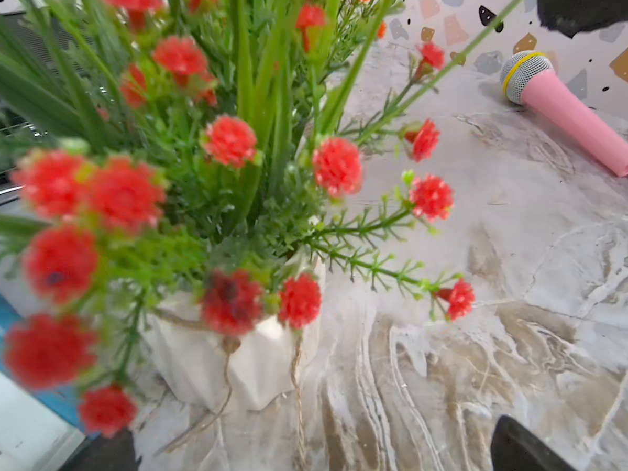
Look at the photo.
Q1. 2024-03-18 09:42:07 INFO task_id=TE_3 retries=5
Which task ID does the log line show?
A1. The log line shows task ID TE_3.

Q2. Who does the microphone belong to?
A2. I can't tell from the photo who owns it.

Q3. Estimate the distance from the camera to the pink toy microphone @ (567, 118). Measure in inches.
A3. 14.2

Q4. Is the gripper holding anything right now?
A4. Nothing that I can see

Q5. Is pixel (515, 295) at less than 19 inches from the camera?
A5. Yep.

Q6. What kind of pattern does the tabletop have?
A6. Marble-like brown and white veins

